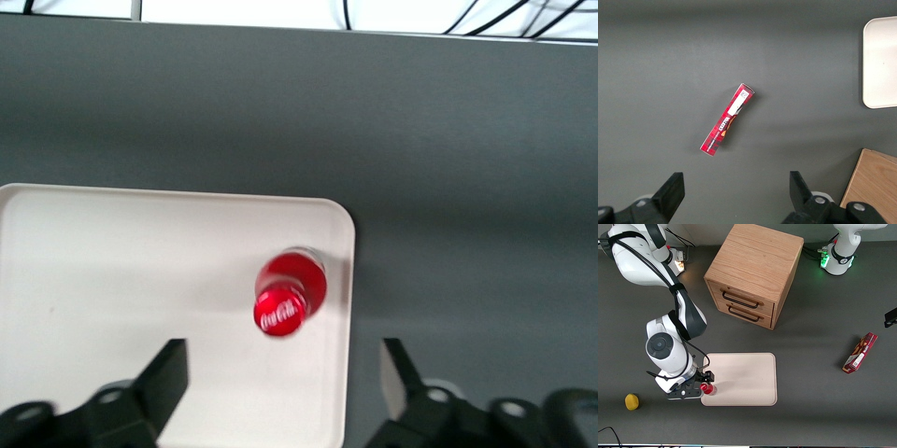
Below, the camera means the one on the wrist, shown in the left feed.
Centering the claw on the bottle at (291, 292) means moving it 3 millimetres to the right and 13 millimetres up.
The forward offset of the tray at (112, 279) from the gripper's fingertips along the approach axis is 207 millimetres.
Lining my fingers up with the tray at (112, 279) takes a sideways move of 186 millimetres to the left.
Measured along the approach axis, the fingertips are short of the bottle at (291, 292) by 35 millimetres.
